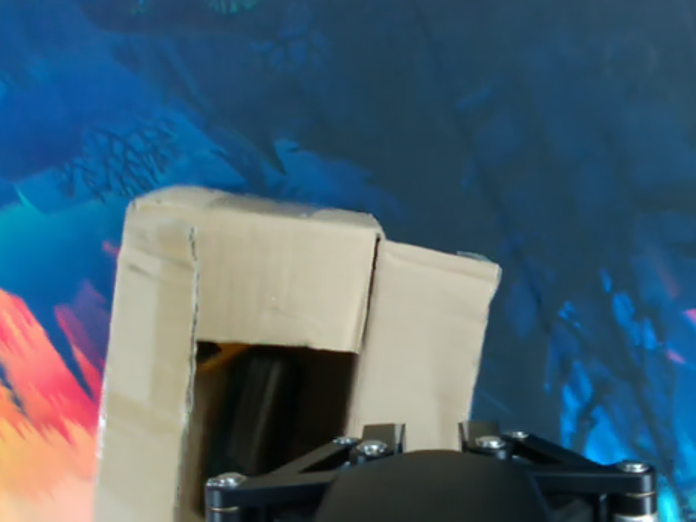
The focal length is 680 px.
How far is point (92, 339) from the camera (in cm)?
43.0
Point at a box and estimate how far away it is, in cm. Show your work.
Location: (268, 279)
Endpoints: (108, 350), (471, 391)
Apparent size = √((471 − 108)² + (391 − 350)²) = 365 px
True size ≈ 15.7 cm
Depth = focal length × true size / apparent size = 680 × 15.7 / 365 = 29.2 cm
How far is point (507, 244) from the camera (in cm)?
45.8
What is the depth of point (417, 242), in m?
0.450
